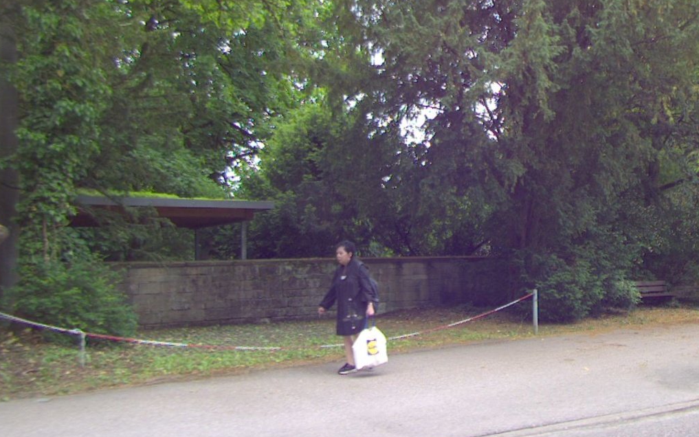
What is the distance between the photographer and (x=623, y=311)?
14.0 meters

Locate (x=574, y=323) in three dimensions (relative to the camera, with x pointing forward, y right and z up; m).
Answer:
(12.41, 4.30, -1.92)

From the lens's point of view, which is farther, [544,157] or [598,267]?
[598,267]

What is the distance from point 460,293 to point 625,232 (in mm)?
4515

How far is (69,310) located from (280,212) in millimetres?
6192

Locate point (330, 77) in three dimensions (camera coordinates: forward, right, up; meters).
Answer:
(11.53, -0.28, 2.27)

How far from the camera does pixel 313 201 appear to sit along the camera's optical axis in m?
17.4

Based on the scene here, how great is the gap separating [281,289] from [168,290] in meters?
2.22

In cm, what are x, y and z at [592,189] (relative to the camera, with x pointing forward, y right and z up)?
(1389, 517, 60)

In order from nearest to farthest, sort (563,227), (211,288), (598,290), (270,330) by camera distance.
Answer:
(270,330)
(563,227)
(211,288)
(598,290)

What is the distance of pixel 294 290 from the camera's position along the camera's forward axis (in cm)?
1470

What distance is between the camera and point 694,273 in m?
17.6

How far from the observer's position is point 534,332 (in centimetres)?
1096

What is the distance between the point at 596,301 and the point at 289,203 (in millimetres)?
7343

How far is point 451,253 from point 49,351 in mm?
9230

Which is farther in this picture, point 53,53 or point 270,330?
point 270,330

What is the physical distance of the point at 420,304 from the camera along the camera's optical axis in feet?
50.3

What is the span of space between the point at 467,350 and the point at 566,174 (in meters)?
7.15

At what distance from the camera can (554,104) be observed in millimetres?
11724

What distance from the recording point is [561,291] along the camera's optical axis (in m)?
12.8

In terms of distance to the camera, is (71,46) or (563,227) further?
(563,227)

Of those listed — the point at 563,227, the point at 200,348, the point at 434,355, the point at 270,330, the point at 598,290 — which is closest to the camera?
the point at 434,355

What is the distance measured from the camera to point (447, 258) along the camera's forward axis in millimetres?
16153
